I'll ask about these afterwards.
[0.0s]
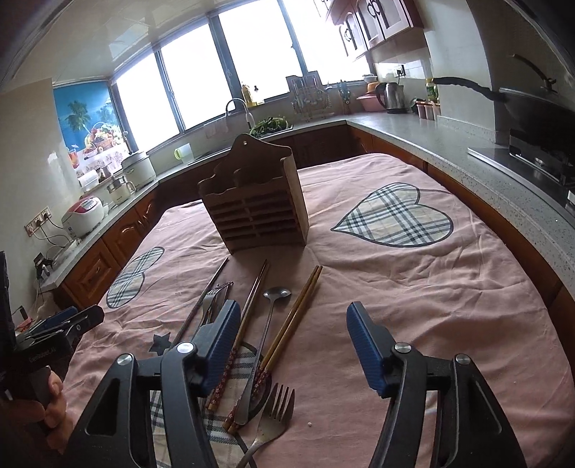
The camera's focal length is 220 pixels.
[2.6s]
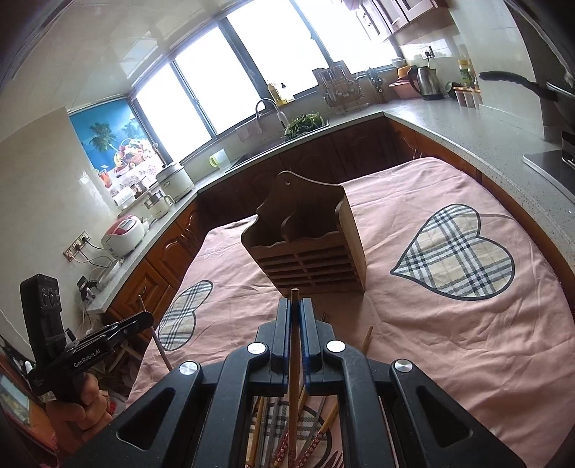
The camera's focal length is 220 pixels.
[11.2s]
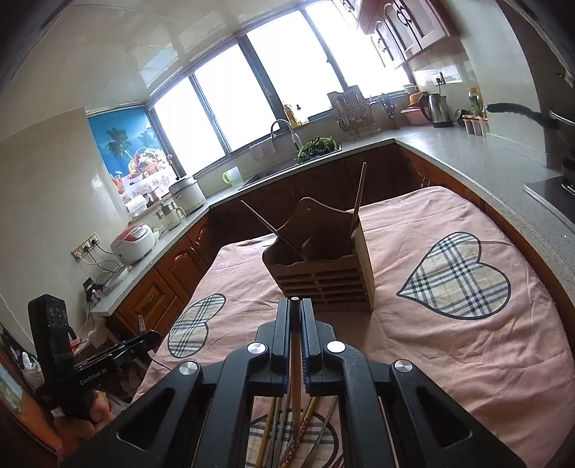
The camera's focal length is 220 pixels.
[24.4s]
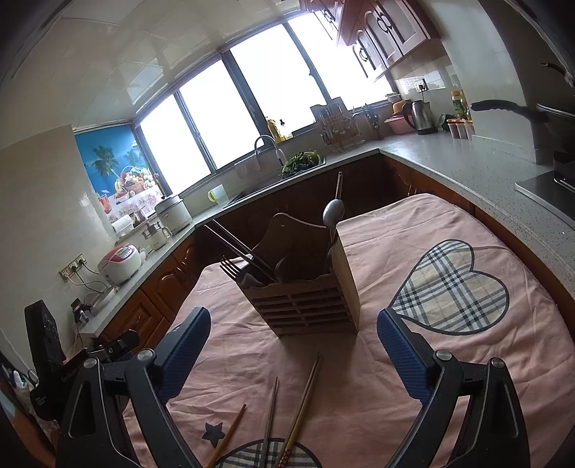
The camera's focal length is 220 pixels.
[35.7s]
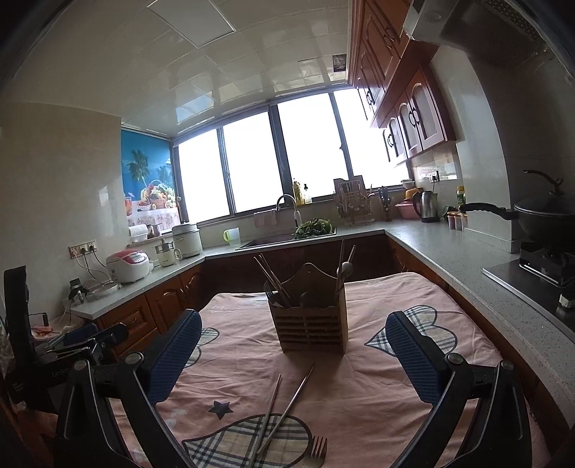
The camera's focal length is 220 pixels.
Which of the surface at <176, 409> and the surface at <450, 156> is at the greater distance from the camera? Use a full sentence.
Between the surface at <450, 156> and the surface at <176, 409>, the one that lies farther from the camera is the surface at <450, 156>.
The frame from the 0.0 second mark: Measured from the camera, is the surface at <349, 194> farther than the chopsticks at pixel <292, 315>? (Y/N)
Y
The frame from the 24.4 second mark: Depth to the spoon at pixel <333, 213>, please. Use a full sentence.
The distance from the camera to the spoon at pixel <333, 213> is 0.265m.
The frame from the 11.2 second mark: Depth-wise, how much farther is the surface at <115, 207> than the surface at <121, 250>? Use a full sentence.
Measured from the camera, the surface at <115, 207> sits behind the surface at <121, 250> by 0.222m.
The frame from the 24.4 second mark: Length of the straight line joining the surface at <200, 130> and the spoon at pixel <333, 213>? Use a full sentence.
Measured point to point, the surface at <200, 130> and the spoon at pixel <333, 213> are 2.290m apart.
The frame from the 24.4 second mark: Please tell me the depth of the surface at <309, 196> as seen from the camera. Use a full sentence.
The surface at <309, 196> has a depth from the camera of 1.392m.
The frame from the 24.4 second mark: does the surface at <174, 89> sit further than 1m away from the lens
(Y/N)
Y
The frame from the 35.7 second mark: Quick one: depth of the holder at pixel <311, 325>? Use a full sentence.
The camera's distance to the holder at pixel <311, 325> comes out to 0.424m.
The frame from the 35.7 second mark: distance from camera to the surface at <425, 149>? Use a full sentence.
The camera sees the surface at <425, 149> at a depth of 1.015m.
